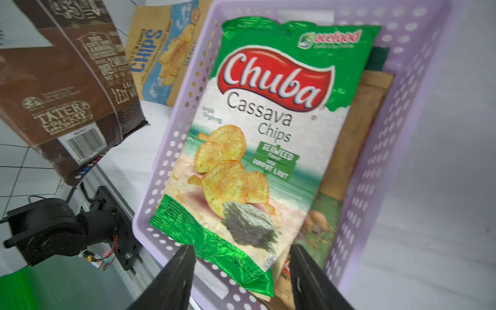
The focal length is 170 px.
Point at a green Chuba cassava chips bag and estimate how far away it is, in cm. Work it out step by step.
Position in the image: (241, 188)
Edges: (211, 261), (303, 22)
Size in the image = √((303 - 211)² + (261 - 22)²) = 256 px
Real size ≈ 27.2 cm
Distance = focal length × real size / size in the image = 170 × 27.2 / 256 = 18.1 cm
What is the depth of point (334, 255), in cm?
16.7
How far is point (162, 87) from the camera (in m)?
0.34
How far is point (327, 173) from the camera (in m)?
0.18
